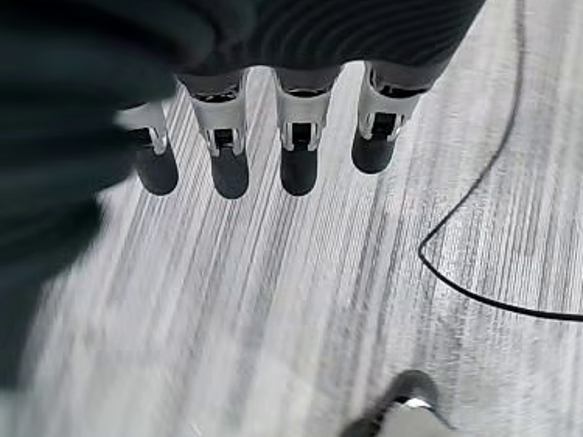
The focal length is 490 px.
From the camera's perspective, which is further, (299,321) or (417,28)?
(299,321)

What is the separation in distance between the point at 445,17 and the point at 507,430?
0.596 m

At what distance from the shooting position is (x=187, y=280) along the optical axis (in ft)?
2.090

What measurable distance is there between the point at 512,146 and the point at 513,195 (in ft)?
0.204

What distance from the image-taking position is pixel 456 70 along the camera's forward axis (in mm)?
667

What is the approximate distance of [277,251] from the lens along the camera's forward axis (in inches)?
24.77

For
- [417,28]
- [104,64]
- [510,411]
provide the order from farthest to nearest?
[510,411] → [417,28] → [104,64]

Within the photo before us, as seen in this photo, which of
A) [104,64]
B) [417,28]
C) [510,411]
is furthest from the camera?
[510,411]

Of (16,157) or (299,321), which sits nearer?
(16,157)

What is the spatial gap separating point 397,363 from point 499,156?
0.289 metres

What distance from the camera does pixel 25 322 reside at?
0.130 meters

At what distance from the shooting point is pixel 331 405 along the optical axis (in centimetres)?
58.7

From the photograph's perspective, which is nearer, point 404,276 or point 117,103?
point 117,103

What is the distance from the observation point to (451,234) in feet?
2.053

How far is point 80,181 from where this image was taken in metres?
0.079

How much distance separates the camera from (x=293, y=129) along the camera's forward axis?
0.500 ft

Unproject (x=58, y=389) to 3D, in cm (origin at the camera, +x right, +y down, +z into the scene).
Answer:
(-29.4, 21.5, 61.3)

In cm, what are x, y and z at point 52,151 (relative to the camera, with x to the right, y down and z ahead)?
(-3.5, -1.0, 7.0)

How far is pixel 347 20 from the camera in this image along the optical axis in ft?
0.265

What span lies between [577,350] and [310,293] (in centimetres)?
31.0

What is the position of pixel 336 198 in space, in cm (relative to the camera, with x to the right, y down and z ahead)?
(5.9, -2.7, 64.7)

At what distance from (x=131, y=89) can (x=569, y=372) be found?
64.6cm

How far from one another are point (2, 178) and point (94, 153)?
1.5cm
